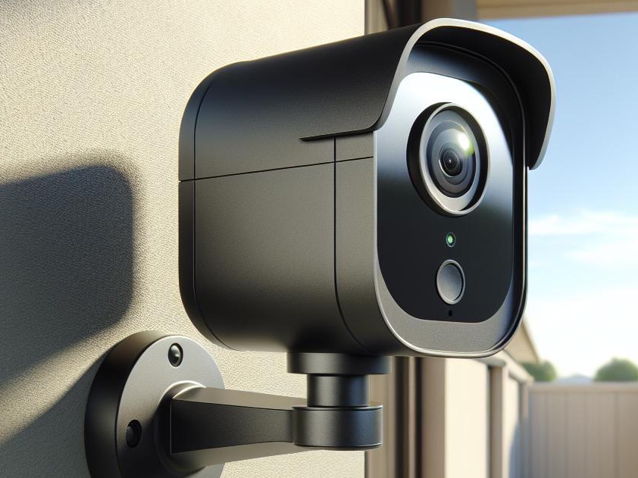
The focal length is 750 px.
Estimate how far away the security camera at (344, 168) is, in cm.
44.6
